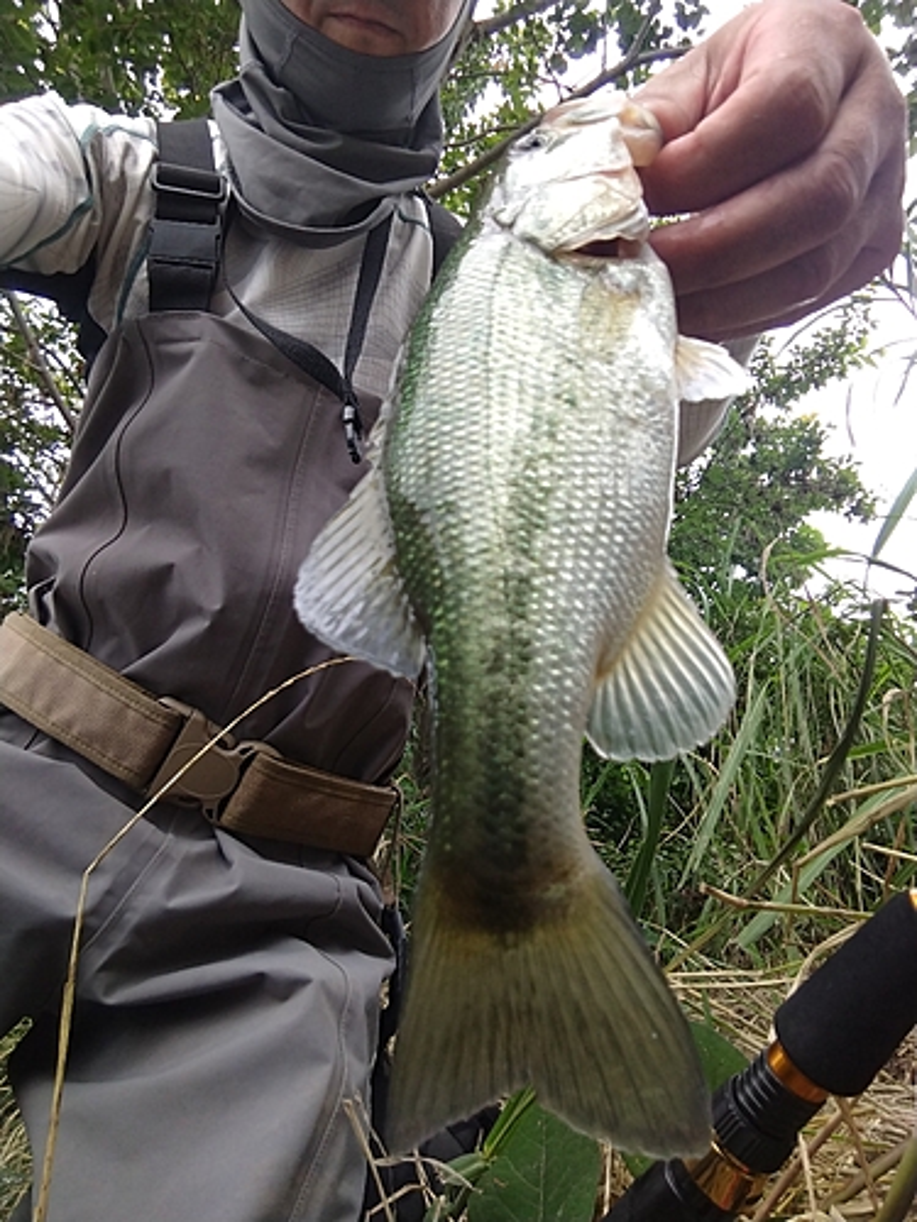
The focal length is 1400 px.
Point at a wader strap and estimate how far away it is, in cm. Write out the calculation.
Pixel: (184, 218)
Edges: (182, 309), (189, 120)
Size in the image = sqrt((189 - 182)**2 + (309 - 120)**2) = 189 px
Real size ~ 12.2 cm
Depth = focal length * real size / size in the image = 1400 * 12.2 / 189 = 90.4 cm
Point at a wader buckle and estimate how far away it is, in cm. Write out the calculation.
Pixel: (204, 768)
Edges: (199, 807), (204, 717)
Size in the image = sqrt((204 - 199)**2 + (807 - 717)**2) = 90 px
Real size ~ 5.5 cm
Depth = focal length * real size / size in the image = 1400 * 5.5 / 90 = 85.6 cm
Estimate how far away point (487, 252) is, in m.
0.754
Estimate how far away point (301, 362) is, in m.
0.908
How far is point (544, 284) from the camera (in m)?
0.729
